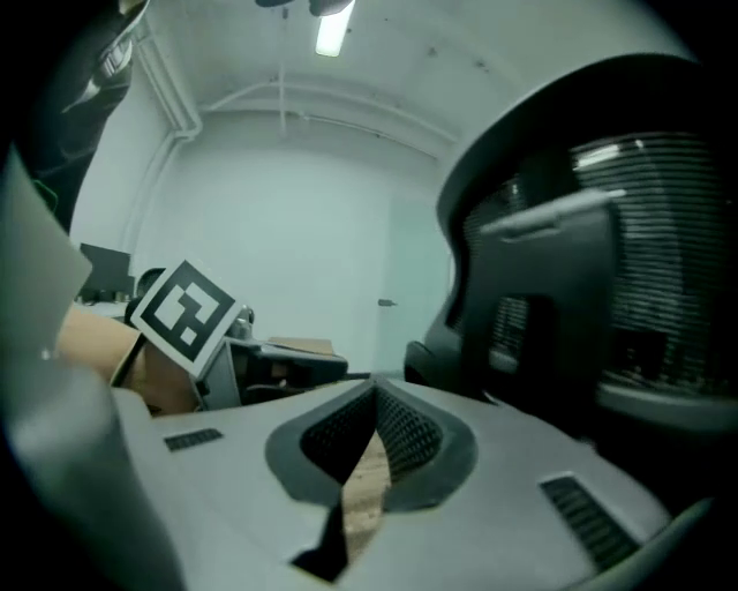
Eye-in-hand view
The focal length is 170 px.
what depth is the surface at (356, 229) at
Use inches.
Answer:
79 inches
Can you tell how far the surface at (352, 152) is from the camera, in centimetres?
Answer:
197 centimetres
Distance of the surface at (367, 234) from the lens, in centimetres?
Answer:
204 centimetres
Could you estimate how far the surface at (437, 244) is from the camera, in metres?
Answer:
2.15 metres
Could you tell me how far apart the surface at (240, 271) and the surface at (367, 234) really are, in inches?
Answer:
59 inches
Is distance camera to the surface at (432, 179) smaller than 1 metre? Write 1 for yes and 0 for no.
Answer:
0
